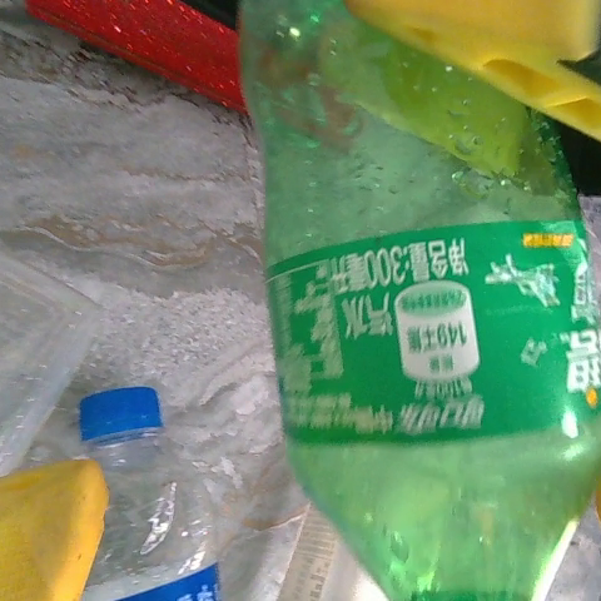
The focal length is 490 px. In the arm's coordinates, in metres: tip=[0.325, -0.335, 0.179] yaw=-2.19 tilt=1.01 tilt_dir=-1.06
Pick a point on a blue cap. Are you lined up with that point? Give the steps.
Blue cap: at (123, 410)
Where the gripper would land if it went straight down: (348, 486)
Gap right in the image ≈ -0.023 m
Gap up in the image ≈ 0.033 m
Image right, in the arm's axes = (cos(yaw), sin(yaw)) = (cos(-2.19), sin(-2.19)) = (-0.580, -0.814)
Image up, in the arm's axes = (-sin(yaw), cos(yaw)) = (0.814, -0.580)
Move = gap right * image right + gap up * image up = -0.023 * (-0.580, -0.814) + 0.033 * (0.814, -0.580) = (0.040, 0.000) m
New position = tip + move = (0.325, -0.335) + (0.040, 0.000) = (0.365, -0.335) m
Length of the move = sqrt(0.040^2 + 0.000^2) = 0.040 m
Lined up (within 0.02 m)? 0.040 >= 0.02, so no
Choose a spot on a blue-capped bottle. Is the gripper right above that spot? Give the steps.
Blue-capped bottle: at (155, 556)
Where the gripper would land if it went straight down: (348, 486)
Gap right in the image ≈ -0.006 m
Gap up in the image ≈ -0.017 m
Image right, in the arm's axes = (cos(yaw), sin(yaw)) = (cos(-2.19), sin(-2.19)) = (-0.580, -0.814)
Image up, in the arm's axes = (-sin(yaw), cos(yaw)) = (0.814, -0.580)
Move = gap right * image right + gap up * image up = -0.006 * (-0.580, -0.814) + (-0.017) * (0.814, -0.580) = (-0.010, 0.015) m
New position = tip + move = (0.325, -0.335) + (-0.010, 0.015) = (0.315, -0.320) m
Length of the move = sqrt((-0.010)^2 + 0.015^2) = 0.018 m
Lined up (within 0.02 m)? 0.018 < 0.02, so yes
